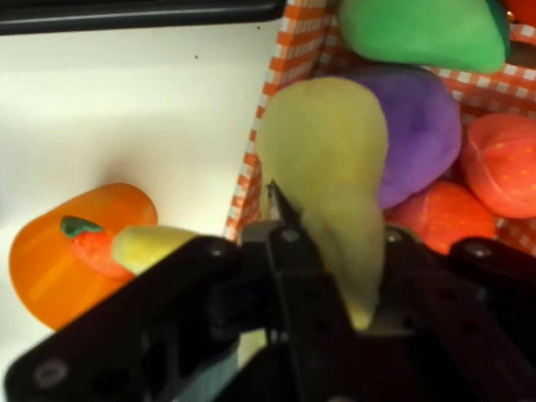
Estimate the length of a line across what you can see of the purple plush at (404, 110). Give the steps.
True span ≈ 6.0 cm
Endpoints: (390, 66), (428, 184)
Span in the image = sqrt((428 - 390)^2 + (184 - 66)^2) = 124 px
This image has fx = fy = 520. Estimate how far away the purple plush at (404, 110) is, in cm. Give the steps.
Distance from the camera = focal length * true span / span in the image = 520 * 6.0 / 124 = 25.2 cm
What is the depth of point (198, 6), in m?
0.285
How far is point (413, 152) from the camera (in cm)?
24.2
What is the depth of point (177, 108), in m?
0.332
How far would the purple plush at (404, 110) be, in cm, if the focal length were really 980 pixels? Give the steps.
Distance from the camera = focal length * true span / span in the image = 980 * 6.0 / 124 = 47.4 cm
